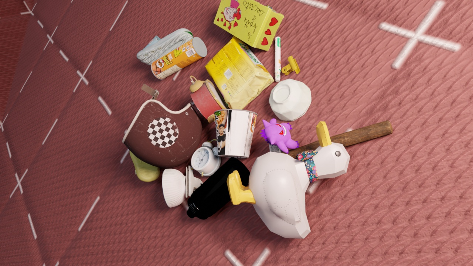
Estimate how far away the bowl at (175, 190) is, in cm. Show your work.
Opposite edges: (173, 168), (173, 207)
Physical size across the line of sight ≈ 11.8 cm
Apparent size = 207 - 168 = 39 px
Focal length ≈ 340 px
Depth = focal length × physical size / apparent size = 340 × 11.8 / 39 = 102.9 cm
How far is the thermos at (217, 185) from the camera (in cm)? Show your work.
Opposite edges: (188, 216), (244, 165)
Physical size across the line of sight ≈ 21.1 cm
Apparent size = √((244 - 188)² + (216 - 165)²) = 76 px
Depth = focal length × physical size / apparent size = 340 × 21.1 / 76 = 94.4 cm
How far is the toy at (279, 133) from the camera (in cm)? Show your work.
Opposite edges: (263, 125), (298, 145)
Physical size across the line of sight ≈ 9.7 cm
Apparent size = √((298 - 263)² + (145 - 125)²) = 40 px
Depth = focal length × physical size / apparent size = 340 × 9.7 / 40 = 82.4 cm
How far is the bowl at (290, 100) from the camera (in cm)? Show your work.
Opposite edges: (268, 100), (311, 100)
Physical size across the line of sight ≈ 11.4 cm
Apparent size = 311 - 268 = 43 px
Depth = focal length × physical size / apparent size = 340 × 11.4 / 43 = 90.1 cm
